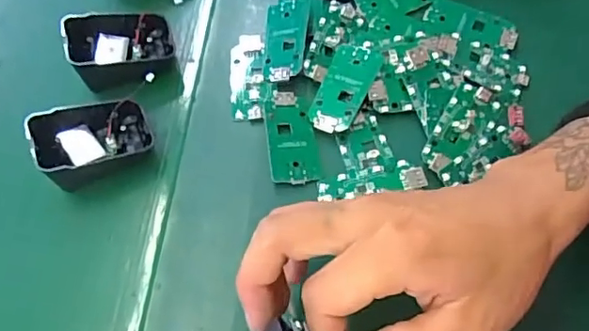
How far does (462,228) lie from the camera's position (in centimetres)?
22.6

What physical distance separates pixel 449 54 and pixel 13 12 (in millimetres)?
336

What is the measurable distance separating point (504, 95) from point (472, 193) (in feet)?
0.442

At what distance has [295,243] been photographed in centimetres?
23.4

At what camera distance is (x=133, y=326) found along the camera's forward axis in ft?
1.041

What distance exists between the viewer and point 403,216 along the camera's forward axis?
0.749 ft

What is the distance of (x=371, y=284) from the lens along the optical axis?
22.0 cm

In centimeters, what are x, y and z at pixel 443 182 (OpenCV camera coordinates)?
(9.0, 1.1, 33.5)

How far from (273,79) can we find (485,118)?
138 millimetres

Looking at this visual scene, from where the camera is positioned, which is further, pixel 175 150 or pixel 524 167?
pixel 175 150

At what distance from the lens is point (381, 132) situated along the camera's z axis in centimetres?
35.5

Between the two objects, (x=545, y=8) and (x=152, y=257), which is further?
(x=545, y=8)

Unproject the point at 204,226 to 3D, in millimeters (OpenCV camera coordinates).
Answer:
(-54, 36, 333)

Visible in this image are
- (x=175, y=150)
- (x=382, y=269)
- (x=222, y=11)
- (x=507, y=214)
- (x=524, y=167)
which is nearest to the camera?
(x=382, y=269)

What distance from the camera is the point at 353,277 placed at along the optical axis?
0.221 meters

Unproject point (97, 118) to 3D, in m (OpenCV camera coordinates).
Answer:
(-0.127, -0.030, 0.356)

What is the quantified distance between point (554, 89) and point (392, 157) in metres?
0.124

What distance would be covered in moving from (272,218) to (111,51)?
20.6cm

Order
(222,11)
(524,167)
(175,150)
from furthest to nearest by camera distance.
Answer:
(222,11), (175,150), (524,167)

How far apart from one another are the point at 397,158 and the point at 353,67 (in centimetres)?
6.9

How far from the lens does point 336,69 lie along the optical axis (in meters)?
0.367

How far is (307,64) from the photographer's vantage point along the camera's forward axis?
370 millimetres

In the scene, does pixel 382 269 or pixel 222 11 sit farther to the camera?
pixel 222 11
